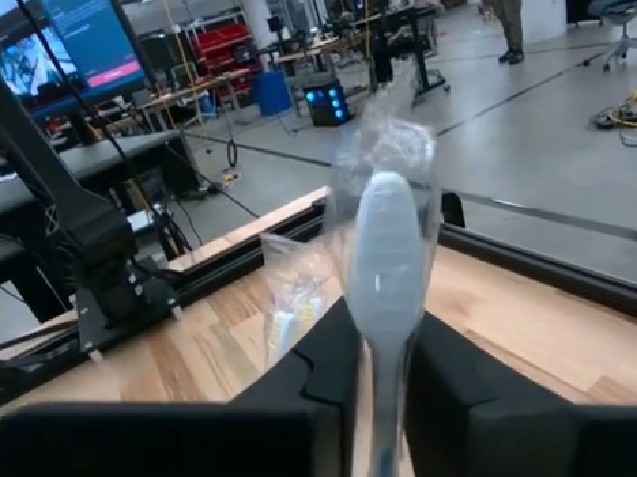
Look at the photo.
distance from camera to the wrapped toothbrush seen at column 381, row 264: 3.1 inches.
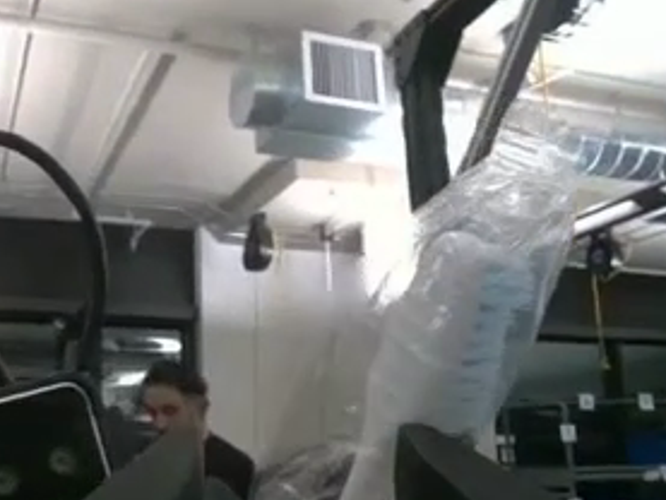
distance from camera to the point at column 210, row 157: 172.9 inches.
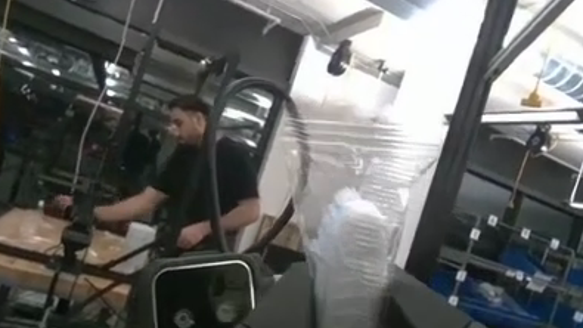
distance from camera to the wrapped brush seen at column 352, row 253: 3.3 inches.
